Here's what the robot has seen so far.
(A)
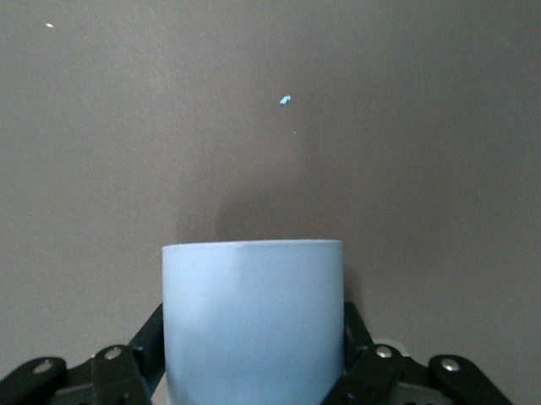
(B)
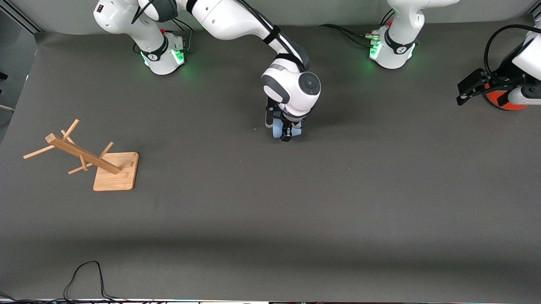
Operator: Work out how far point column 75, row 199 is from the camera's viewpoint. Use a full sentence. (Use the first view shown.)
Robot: From the lens, point column 75, row 199 is about 0.188 m away.
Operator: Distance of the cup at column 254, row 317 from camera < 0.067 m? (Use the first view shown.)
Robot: no
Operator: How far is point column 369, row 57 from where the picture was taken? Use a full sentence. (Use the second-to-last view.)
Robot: From where the picture was taken, point column 369, row 57 is about 0.200 m away.
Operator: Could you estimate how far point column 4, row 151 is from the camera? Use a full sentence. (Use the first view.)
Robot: The picture puts point column 4, row 151 at a depth of 0.190 m.
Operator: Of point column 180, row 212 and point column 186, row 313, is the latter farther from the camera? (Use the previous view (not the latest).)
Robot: no
